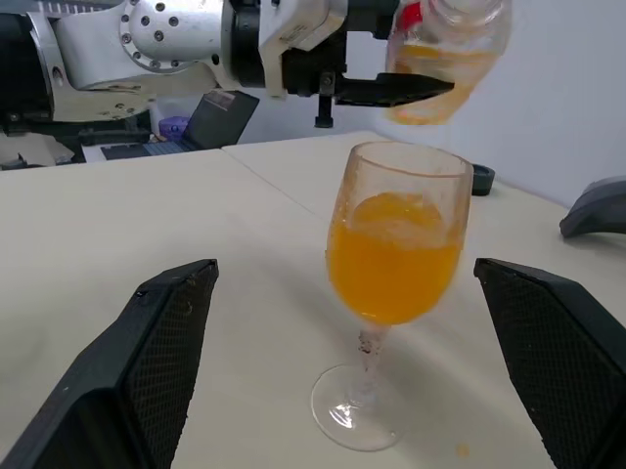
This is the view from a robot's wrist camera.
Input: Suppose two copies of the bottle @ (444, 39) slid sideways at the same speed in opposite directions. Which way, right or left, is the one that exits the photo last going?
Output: Left.
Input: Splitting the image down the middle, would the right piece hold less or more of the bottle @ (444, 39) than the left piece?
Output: More.
